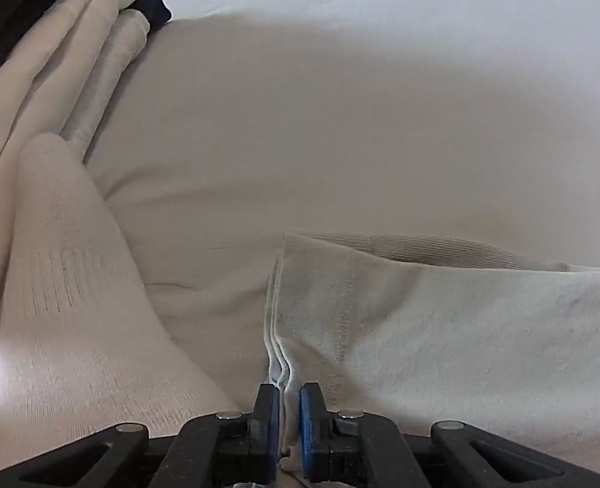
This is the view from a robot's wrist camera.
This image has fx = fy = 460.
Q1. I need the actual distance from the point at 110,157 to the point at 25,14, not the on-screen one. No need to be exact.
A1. About 0.14 m.

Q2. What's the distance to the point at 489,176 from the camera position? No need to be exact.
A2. 0.32 m.

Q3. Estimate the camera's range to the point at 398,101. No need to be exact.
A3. 0.38 m from the camera.

